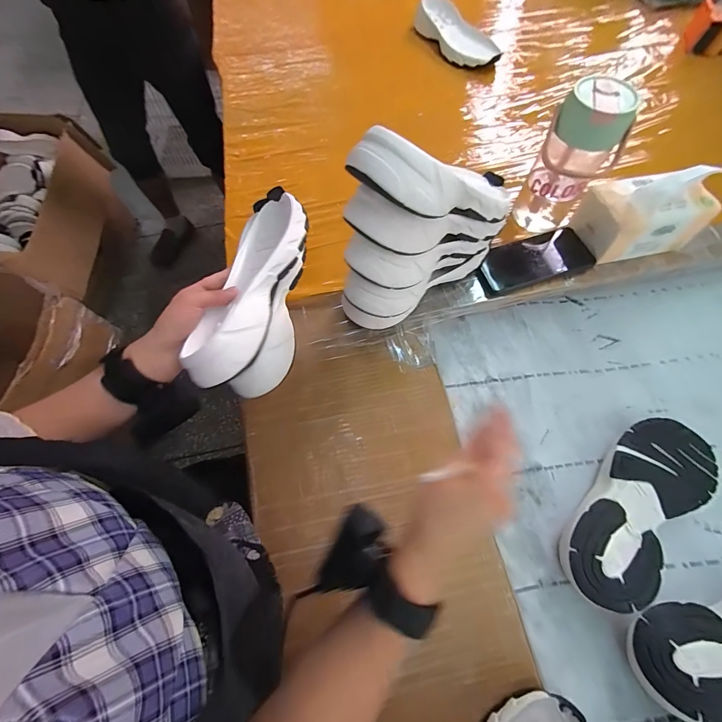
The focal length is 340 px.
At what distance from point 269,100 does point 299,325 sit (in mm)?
535

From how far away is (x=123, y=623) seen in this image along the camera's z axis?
16.2 cm

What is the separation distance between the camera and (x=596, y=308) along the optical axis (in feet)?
1.81

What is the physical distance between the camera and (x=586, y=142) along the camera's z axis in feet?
1.37

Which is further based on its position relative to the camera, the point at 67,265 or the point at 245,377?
the point at 67,265

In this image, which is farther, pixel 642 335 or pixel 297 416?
pixel 642 335

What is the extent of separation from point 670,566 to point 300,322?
0.55 m

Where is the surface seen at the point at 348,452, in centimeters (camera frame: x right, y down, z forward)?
(-1.5, 11.2, 41.7)

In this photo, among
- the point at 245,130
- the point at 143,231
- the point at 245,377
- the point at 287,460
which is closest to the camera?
the point at 245,377

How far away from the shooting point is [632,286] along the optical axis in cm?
57.1

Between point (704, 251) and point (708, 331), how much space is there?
12.7cm

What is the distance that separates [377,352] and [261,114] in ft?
1.87

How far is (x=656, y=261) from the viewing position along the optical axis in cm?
51.8

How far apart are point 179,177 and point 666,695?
7.069 feet

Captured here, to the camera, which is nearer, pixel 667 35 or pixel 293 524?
pixel 293 524

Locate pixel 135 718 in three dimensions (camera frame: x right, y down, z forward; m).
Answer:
(-0.092, 0.146, 0.138)

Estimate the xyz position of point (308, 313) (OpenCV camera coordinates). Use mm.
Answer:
(-77, -70, 500)

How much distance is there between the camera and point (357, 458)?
0.41m

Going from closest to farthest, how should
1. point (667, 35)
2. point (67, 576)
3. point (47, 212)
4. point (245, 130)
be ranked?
1. point (67, 576)
2. point (245, 130)
3. point (667, 35)
4. point (47, 212)

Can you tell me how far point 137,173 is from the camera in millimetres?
1177

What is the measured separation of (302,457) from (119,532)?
22.5 centimetres

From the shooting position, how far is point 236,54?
2.586 feet

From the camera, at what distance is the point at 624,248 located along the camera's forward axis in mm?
469
